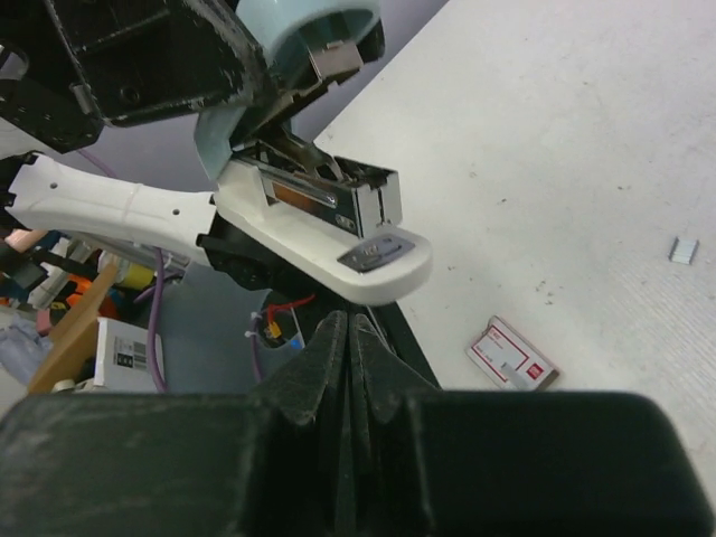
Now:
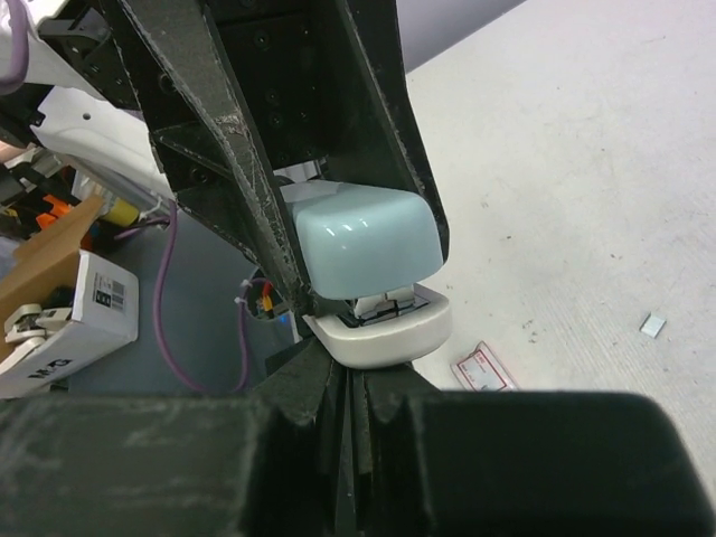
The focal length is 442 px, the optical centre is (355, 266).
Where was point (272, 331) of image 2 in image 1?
[284, 357]
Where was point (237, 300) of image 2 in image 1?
[248, 334]
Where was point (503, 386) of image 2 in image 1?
[525, 359]
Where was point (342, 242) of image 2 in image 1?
moved
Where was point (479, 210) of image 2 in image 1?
[468, 182]
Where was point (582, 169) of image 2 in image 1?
[567, 109]
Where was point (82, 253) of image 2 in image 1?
[100, 320]
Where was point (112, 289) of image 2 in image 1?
[133, 349]
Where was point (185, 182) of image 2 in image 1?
moved
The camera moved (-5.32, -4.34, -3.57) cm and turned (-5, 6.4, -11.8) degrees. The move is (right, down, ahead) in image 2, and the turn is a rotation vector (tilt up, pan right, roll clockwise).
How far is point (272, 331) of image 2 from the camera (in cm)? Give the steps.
Match in image 1: (284, 357)
Lens distortion: small
Corrected for the turn = (284, 357) rotated by (5, -6.4, 11.8) degrees = (220, 298)
Parallax in x = 220 - 272 = -52 px
Pixels from centre = 220 - 355 = -135 px
Depth = (focal length * move right - pixels from centre * move ahead) / parallax = (442 * (-5.32) - (-135) * (-3.57)) / (-52) = (-2351.44 - 481.95) / (-52) = -2833.39 / (-52) = 54.5 cm
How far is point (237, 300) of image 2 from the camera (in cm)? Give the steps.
Match in image 1: (248, 334)
Lens distortion: small
Corrected for the turn = (248, 334) rotated by (5, -6.4, 11.8) degrees = (187, 268)
Parallax in x = 187 - 237 = -50 px
Pixels from centre = 187 - 355 = -168 px
Depth = (focal length * move right - pixels from centre * move ahead) / parallax = (442 * (-5.32) - (-168) * (-3.57)) / (-50) = (-2351.44 - 599.76) / (-50) = -2951.2 / (-50) = 59.0 cm
